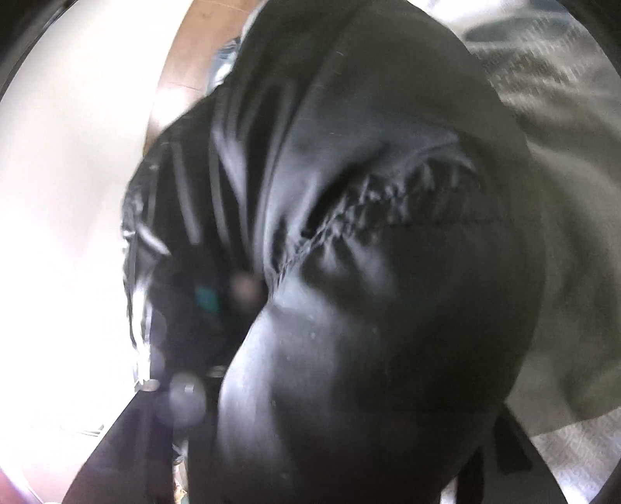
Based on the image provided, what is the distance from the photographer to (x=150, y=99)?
94.1 cm

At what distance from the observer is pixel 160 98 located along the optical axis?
3.149 feet

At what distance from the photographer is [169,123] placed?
1150mm

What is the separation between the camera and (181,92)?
96.8cm

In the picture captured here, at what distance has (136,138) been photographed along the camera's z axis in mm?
1152

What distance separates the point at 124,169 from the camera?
123.5cm
